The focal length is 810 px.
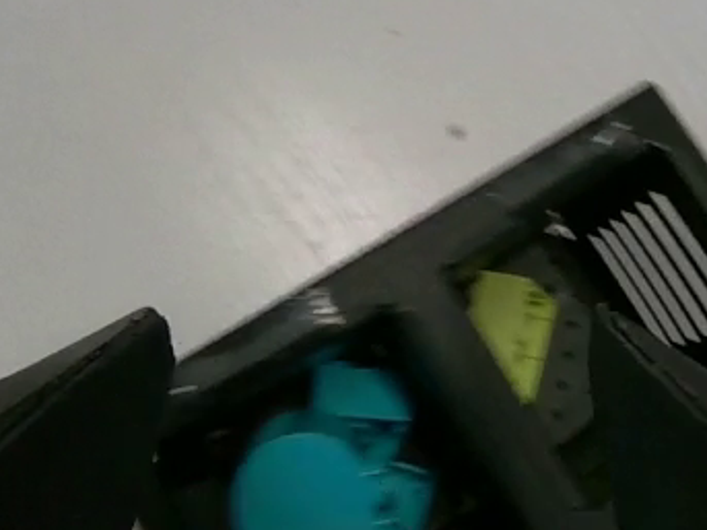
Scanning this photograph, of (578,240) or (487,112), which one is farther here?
(487,112)

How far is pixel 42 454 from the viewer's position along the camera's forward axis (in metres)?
0.10

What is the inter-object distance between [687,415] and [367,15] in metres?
0.31

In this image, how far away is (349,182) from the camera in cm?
35.8

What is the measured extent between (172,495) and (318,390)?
67 millimetres

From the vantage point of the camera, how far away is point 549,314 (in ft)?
1.02

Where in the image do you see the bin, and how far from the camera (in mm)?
[433, 353], 217 mm

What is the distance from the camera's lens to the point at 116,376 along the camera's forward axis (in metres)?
0.13

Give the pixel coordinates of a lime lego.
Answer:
(514,328)

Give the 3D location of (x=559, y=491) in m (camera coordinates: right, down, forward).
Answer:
(0.054, 0.060, 0.211)

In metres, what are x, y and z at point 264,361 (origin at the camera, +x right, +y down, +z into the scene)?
(-0.023, 0.025, 0.216)

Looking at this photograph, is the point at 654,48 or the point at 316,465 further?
the point at 654,48

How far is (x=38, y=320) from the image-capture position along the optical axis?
0.35 m

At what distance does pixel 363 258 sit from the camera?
0.22m

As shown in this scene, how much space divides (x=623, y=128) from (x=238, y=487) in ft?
0.49

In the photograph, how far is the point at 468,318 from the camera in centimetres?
22.0

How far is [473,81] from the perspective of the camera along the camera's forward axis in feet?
1.20

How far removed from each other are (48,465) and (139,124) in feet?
0.90

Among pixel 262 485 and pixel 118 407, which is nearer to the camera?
pixel 118 407
